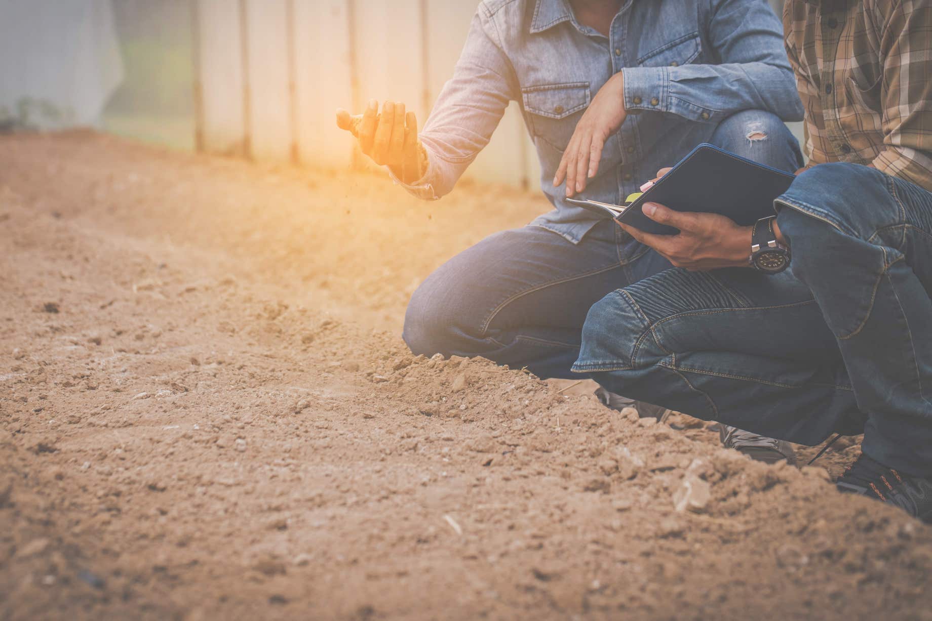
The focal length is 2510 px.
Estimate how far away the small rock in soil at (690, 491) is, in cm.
357.6
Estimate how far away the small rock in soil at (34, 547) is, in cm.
342.3
